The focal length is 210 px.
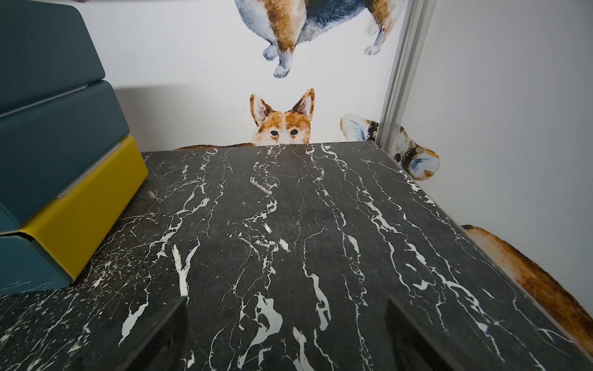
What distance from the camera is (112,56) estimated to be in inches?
15.57

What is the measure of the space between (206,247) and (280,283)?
103mm

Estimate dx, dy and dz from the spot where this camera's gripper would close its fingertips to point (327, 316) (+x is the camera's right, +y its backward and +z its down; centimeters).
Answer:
(3.6, -9.8, 6.0)

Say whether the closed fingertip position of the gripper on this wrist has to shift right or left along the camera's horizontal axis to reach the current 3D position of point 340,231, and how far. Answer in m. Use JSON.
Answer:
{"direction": "right", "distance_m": 0.070}

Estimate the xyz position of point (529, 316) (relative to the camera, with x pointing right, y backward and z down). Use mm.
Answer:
(227, -194, 112)

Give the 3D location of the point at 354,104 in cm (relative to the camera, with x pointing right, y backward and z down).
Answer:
(15.6, -48.9, -18.3)

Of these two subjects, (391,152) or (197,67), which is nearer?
(197,67)

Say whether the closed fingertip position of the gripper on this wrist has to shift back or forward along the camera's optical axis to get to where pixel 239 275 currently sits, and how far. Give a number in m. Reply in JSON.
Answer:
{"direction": "forward", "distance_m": 0.132}

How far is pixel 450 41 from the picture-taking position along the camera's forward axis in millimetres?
344

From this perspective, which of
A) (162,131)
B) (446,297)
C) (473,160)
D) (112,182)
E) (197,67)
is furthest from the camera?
(162,131)

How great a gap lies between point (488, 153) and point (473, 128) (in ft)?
0.143

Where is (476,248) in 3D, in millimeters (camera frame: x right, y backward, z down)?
(230, -252, 68)

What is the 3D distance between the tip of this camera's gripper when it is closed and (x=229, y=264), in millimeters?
160

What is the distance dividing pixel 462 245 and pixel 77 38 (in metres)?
0.522

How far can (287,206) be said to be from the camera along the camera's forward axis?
0.315 metres

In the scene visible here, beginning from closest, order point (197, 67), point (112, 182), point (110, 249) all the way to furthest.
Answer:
point (110, 249)
point (112, 182)
point (197, 67)

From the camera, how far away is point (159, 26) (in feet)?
1.243

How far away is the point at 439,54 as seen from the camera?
366mm

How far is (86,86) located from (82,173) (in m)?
0.110

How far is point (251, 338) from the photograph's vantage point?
0.237ft

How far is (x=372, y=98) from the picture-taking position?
48.3 cm

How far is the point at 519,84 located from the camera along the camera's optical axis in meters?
0.256

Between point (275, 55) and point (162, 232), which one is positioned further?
point (275, 55)

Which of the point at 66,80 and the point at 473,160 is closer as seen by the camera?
the point at 66,80

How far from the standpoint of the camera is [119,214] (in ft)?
0.962

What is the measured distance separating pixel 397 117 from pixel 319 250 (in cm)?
37.5

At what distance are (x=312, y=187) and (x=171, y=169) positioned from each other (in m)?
0.270
